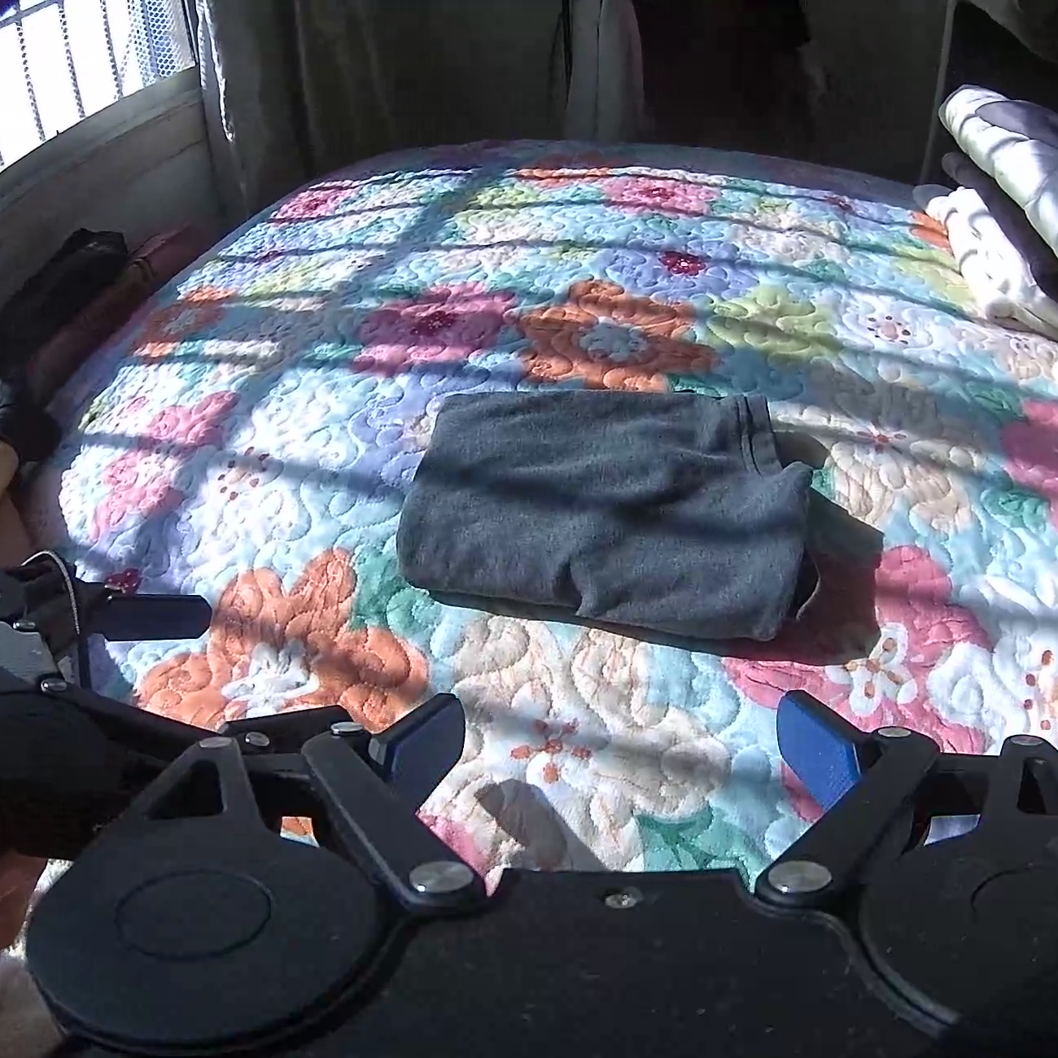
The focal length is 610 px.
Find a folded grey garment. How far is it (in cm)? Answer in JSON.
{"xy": [609, 513], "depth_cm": 34.5}
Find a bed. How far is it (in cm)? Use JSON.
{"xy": [316, 456], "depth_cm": 41.1}
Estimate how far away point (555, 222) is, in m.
0.632
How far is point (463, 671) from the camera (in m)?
0.322
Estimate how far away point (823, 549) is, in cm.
35.5
